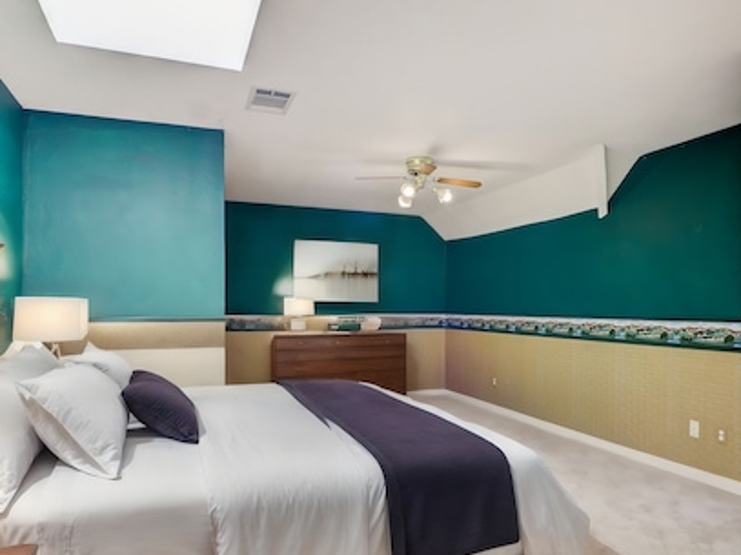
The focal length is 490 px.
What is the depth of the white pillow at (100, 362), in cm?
265.3
